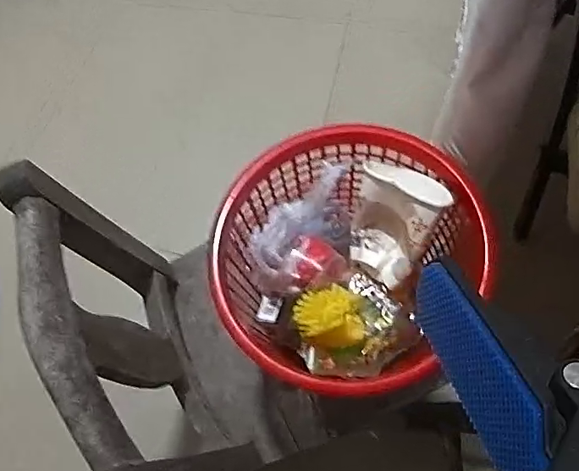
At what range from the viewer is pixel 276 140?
3.018 ft

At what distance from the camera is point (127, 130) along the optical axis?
95.1cm

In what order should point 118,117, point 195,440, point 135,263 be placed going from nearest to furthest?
1. point 135,263
2. point 195,440
3. point 118,117

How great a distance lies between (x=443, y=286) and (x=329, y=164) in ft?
1.050

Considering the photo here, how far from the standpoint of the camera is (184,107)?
0.964 meters

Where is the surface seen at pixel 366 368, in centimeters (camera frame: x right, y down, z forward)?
(6.2, 10.5, 39.9)

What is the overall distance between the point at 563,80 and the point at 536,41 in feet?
2.624

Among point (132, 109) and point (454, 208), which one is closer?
point (454, 208)

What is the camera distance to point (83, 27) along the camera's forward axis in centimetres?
108.1

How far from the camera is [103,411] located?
0.268 meters

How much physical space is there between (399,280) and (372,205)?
0.204ft

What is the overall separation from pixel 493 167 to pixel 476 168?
20 millimetres

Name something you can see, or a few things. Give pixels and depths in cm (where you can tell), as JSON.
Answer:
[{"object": "paper cup", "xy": [405, 202], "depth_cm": 37.4}, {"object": "red mesh basket", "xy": [340, 134]}, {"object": "dark wooden chair", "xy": [54, 303], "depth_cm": 29.1}]

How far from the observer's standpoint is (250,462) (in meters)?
0.434

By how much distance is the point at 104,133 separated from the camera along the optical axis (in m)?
0.948

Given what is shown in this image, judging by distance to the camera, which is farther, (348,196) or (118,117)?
(118,117)

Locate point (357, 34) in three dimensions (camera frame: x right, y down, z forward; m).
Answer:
(0.149, -0.407, 1.015)

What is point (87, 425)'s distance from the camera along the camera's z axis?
256 mm
